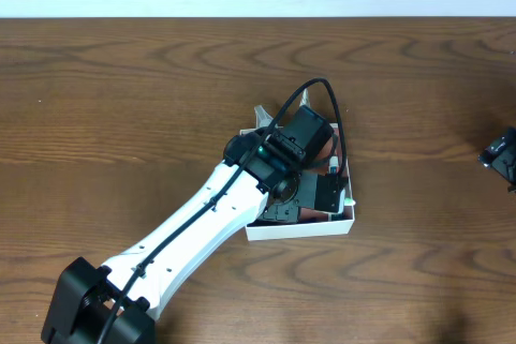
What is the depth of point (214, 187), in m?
0.509
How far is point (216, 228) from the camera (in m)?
0.484
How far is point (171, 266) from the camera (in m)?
0.451
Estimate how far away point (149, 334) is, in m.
0.433
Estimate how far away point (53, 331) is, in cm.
46.4
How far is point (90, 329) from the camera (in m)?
0.459
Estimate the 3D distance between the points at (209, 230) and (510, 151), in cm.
48.2
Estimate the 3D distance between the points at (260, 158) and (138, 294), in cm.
19.8
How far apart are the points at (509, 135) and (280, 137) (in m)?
0.372
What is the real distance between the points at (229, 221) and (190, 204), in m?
0.042
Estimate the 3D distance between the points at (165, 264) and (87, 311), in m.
0.094
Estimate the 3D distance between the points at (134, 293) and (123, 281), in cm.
1.5
